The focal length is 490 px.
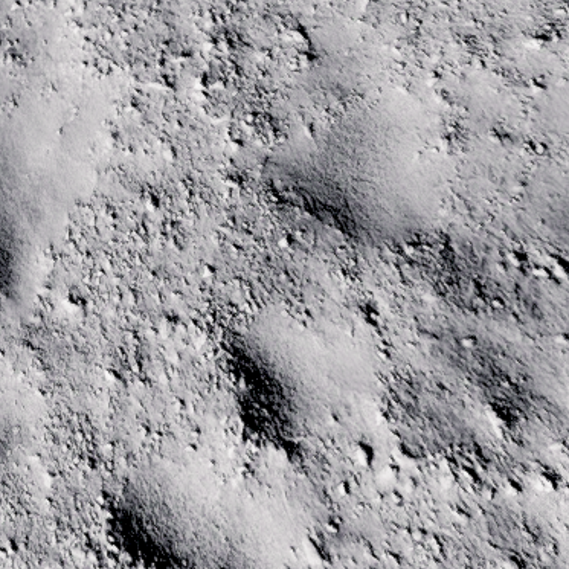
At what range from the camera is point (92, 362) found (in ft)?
10.4

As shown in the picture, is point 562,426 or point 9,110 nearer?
point 562,426

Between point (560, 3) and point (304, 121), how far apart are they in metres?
1.61

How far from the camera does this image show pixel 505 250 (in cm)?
261

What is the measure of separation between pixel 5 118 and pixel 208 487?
313 cm

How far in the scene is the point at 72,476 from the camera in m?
3.11

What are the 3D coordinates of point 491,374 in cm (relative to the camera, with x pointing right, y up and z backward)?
(103, -43, -255)

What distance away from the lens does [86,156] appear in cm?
340

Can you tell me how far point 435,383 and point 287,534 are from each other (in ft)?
3.58

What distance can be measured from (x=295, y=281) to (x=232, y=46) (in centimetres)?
171

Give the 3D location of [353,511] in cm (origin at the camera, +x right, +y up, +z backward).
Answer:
(34, -112, -264)

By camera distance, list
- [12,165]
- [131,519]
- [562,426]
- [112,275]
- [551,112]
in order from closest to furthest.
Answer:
[562,426]
[551,112]
[131,519]
[112,275]
[12,165]

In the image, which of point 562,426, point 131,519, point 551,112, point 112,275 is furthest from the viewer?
point 112,275

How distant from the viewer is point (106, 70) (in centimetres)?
345

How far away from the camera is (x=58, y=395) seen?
10.5ft

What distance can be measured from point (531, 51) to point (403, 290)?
5.14ft

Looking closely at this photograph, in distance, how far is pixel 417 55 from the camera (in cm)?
286

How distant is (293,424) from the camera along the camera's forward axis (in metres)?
2.76

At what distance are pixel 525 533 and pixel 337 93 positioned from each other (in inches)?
98.7

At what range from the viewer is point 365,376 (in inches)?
106

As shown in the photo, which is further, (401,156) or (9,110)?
(9,110)

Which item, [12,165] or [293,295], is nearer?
[293,295]

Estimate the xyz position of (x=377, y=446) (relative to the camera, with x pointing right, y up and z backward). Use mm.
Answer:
(472, -808, -2646)
